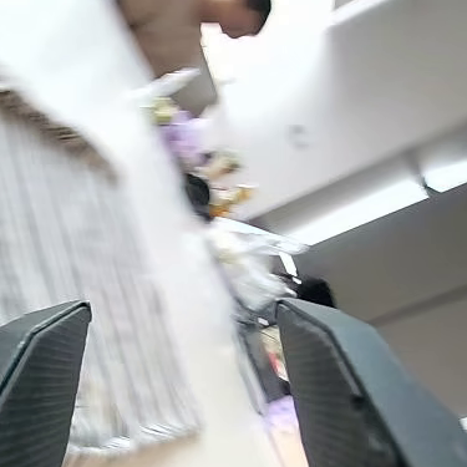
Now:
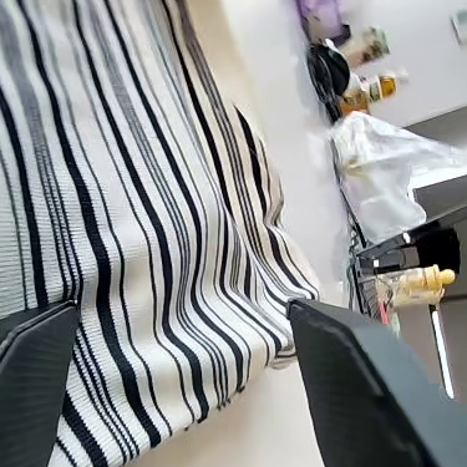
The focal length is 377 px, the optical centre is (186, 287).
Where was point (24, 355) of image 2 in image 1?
on the gripper
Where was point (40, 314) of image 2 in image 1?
on the gripper
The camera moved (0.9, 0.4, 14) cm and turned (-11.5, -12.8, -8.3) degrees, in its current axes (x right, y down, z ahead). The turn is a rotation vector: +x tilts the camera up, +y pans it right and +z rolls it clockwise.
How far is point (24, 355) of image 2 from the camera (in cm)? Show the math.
Same point in image 1: it moves with the camera, so can't triangulate
Estimated depth ≈ 7.1 cm
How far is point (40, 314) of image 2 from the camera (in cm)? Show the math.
Same point in image 1: it moves with the camera, so can't triangulate
Estimated depth ≈ 8.6 cm
